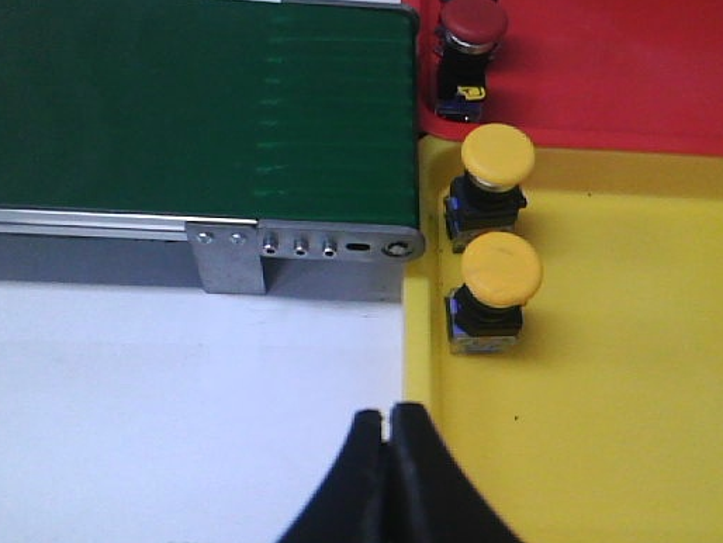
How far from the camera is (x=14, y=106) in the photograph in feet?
1.163

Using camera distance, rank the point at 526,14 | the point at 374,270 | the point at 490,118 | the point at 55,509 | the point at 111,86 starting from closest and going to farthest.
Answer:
the point at 55,509 < the point at 111,86 < the point at 374,270 < the point at 490,118 < the point at 526,14

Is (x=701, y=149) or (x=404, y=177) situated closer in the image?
(x=404, y=177)

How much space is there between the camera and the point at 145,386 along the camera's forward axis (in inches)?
14.19

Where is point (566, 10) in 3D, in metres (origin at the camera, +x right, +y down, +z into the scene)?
(0.151, -0.192, 0.509)

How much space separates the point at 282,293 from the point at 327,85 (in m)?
0.117

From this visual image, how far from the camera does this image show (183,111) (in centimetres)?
35.9

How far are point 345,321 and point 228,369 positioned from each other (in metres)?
0.067

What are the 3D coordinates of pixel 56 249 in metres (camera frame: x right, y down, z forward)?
(-0.171, -0.012, 0.398)

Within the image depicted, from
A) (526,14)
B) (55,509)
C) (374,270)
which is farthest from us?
(526,14)

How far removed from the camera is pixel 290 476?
34.0cm

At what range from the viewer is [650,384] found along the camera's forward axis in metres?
0.367

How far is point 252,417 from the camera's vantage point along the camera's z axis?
0.354m

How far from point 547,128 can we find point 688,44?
169 millimetres

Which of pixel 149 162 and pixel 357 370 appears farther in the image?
pixel 357 370

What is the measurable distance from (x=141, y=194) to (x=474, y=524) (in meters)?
0.289

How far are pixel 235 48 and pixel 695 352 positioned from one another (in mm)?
302

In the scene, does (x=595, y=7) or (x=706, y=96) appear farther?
(x=595, y=7)

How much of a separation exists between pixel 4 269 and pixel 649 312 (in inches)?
14.15

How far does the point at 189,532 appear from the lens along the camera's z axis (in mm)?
325

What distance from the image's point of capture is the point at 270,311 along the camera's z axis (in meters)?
0.385

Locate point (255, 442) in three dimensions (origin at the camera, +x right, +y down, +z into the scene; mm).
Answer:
(-53, 85, 348)

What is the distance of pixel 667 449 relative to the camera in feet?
1.146
